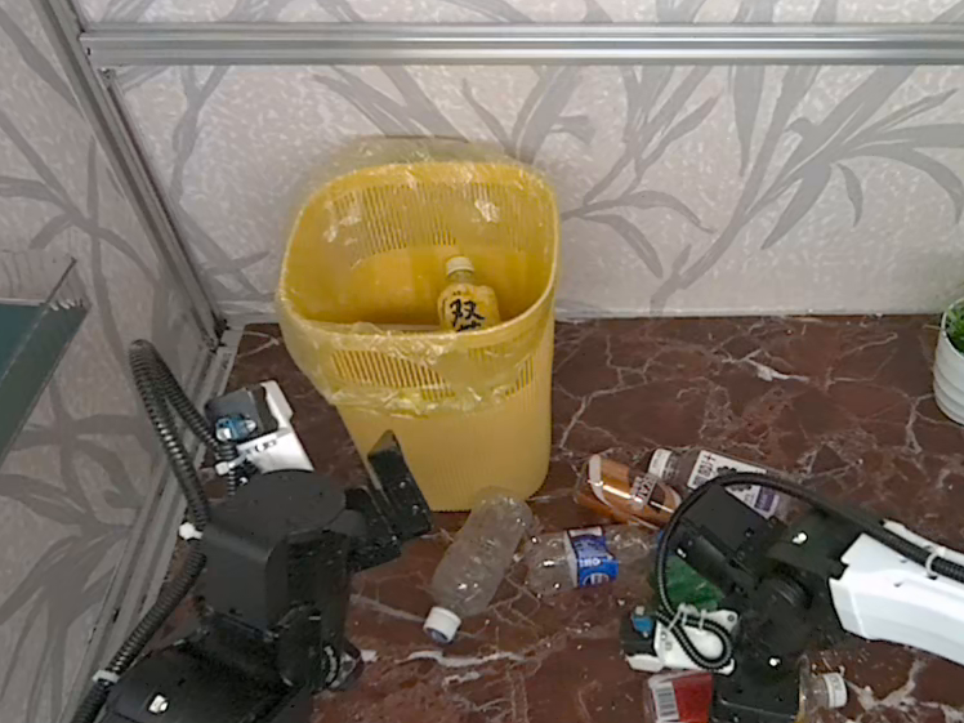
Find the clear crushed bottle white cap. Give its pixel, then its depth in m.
(481, 559), 0.951 m
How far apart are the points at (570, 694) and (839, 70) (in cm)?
70.6
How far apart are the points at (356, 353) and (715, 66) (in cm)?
50.1
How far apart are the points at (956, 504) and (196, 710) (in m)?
0.840
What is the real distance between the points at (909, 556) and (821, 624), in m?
0.079
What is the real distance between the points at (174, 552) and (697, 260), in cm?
70.0
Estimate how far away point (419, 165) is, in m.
0.960
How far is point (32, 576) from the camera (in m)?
0.918
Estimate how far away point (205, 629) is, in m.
0.500
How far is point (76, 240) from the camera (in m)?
0.994
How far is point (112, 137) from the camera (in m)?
1.015
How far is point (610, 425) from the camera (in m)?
1.123
